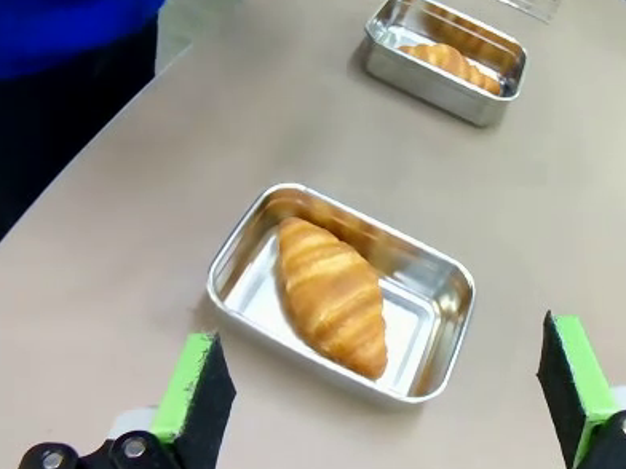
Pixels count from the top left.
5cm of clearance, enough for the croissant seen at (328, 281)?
no
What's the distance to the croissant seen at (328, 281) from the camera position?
about 425mm
